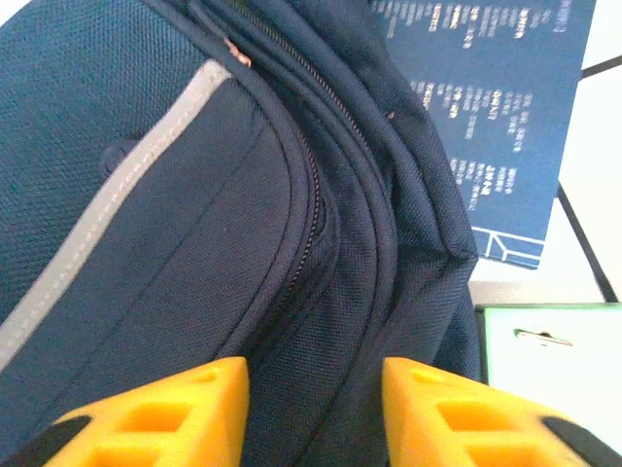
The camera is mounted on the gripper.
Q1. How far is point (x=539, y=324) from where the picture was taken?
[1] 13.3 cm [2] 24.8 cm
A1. 1

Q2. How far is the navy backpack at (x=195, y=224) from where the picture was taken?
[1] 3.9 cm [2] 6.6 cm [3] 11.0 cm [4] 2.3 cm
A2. 3

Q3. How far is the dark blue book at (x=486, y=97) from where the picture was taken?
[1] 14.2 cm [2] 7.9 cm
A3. 1

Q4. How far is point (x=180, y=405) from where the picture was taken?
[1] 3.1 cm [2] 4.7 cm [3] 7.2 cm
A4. 3

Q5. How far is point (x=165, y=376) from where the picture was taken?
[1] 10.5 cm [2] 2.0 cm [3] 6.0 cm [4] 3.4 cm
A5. 1

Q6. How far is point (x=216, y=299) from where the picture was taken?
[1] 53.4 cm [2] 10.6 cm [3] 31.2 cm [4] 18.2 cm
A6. 2

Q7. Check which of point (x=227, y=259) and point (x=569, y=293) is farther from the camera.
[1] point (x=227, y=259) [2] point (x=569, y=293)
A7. 2

